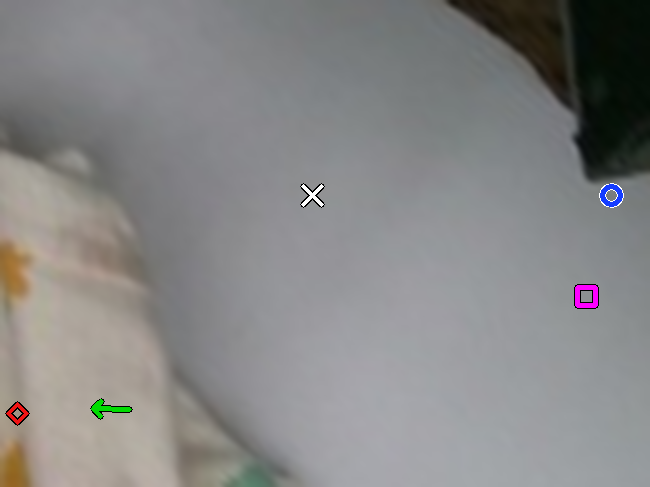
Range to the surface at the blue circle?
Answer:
It's 255 mm away.
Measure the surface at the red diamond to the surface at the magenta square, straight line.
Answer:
Approximately 129 mm.
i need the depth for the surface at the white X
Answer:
It's 237 mm away.
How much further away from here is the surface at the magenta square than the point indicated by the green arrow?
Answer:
The surface at the magenta square is 70 mm farther back.
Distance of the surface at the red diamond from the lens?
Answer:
It's 212 mm away.
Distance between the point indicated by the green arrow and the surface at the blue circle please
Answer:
Roughly 126 mm.
